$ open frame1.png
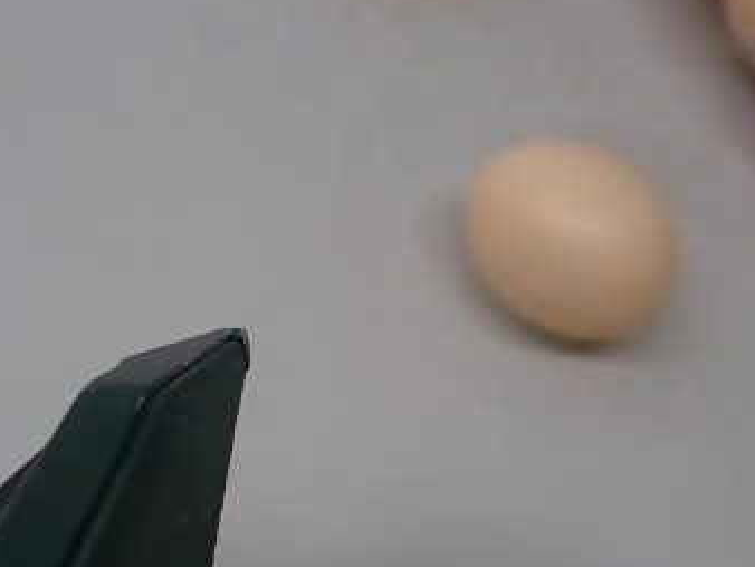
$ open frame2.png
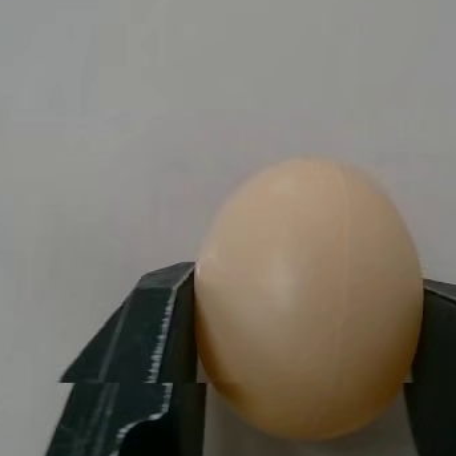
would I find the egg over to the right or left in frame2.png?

right

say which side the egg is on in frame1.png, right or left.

right

